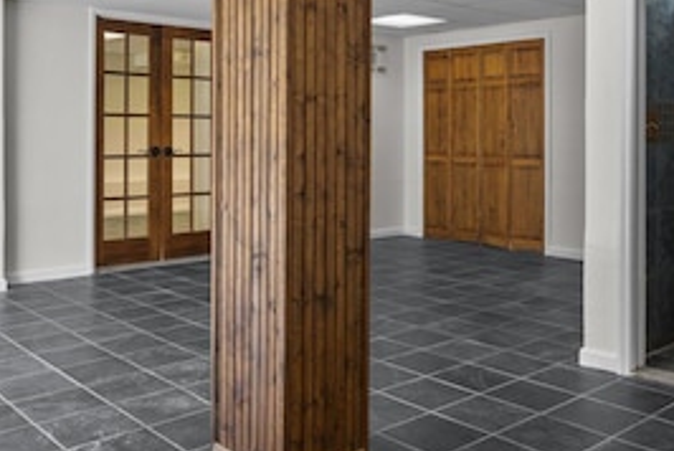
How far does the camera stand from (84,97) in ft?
23.4

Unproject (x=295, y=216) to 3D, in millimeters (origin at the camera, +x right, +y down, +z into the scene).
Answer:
(-150, -43, 2799)

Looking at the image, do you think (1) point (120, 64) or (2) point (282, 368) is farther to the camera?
(1) point (120, 64)

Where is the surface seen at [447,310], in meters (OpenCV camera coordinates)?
(0.83, 0.61, 5.79)

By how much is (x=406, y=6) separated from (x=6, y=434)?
5121mm

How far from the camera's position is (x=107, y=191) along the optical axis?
7435 millimetres

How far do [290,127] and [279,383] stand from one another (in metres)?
0.92

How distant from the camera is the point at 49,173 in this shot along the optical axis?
23.1 feet

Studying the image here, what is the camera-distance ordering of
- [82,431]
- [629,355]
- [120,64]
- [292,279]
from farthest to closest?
[120,64] > [629,355] > [82,431] > [292,279]

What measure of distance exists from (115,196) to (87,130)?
699mm

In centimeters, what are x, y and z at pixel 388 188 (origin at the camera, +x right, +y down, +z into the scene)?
(68, -51, 992)

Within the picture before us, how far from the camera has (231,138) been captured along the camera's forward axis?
3001 millimetres

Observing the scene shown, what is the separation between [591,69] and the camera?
4193 millimetres

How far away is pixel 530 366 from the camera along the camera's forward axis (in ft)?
14.4

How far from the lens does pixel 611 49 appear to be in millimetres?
4089

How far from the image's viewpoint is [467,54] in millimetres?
9066

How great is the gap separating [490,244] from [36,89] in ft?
17.0

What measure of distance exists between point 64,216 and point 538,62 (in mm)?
5164

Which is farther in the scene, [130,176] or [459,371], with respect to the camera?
[130,176]

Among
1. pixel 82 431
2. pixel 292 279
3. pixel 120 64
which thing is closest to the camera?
pixel 292 279

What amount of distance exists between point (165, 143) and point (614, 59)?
491cm

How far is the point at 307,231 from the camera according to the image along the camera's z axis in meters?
2.85
